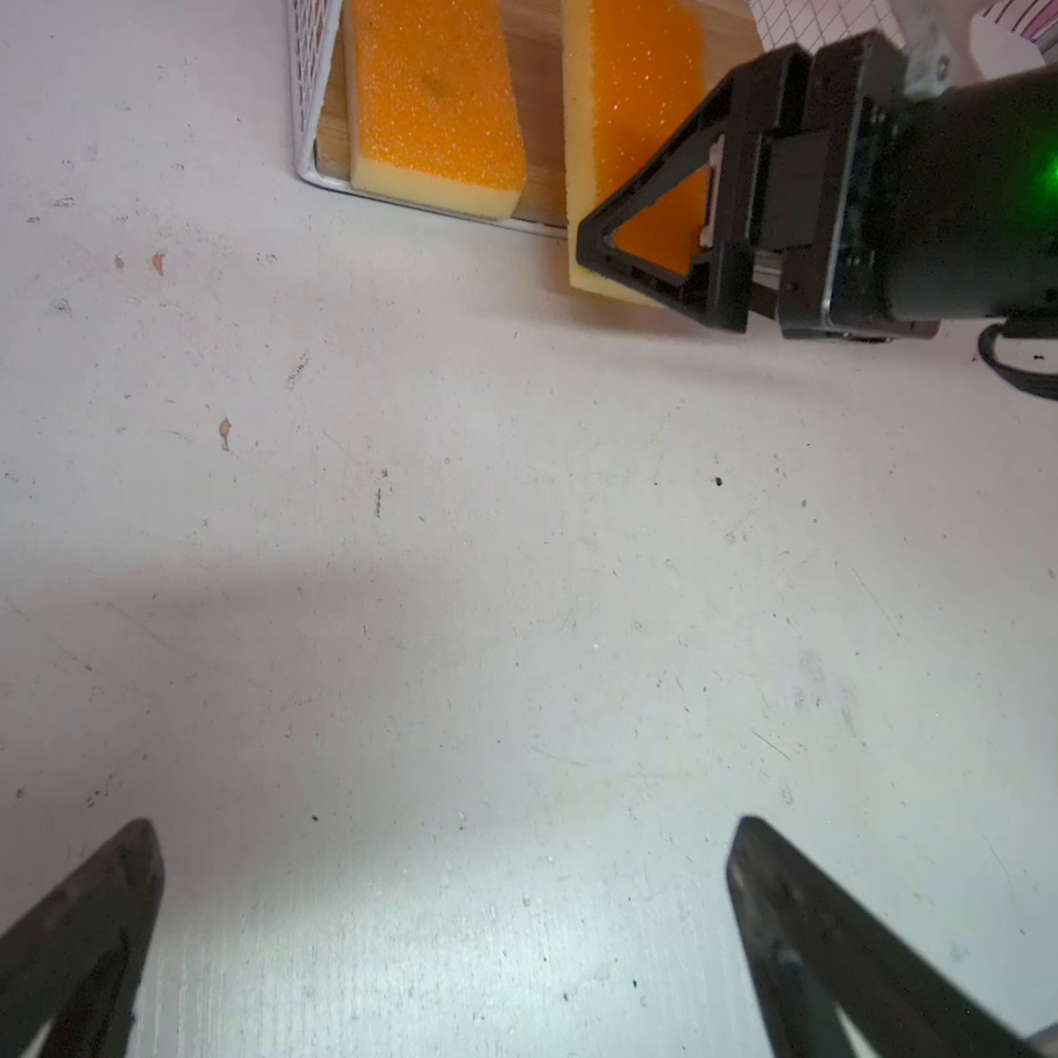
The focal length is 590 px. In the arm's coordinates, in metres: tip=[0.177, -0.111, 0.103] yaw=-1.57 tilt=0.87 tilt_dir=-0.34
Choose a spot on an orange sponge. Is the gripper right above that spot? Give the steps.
Orange sponge: at (435, 126)
Where the gripper would land: (321, 806)
Gap right in the picture ≈ 0.022 m
Gap up in the picture ≈ 0.227 m
Picture right, in the arm's axes = (cos(yaw), sin(yaw)) = (cos(-1.57), sin(-1.57)) = (0.001, -1.000)
Picture up, in the arm's axes = (-sin(yaw), cos(yaw)) = (1.000, 0.001)
Move = gap right × picture right + gap up × picture up = 0.022 × (0.001, -1.000) + 0.227 × (1.000, 0.001) = (0.227, -0.022) m
Target = tip + move = (0.177, -0.111) + (0.227, -0.022) = (0.404, -0.133) m
Length of the move = √(0.227² + (-0.022)²) = 0.228 m
Lined up (within 0.02 m)? 0.228 ≥ 0.02, so no
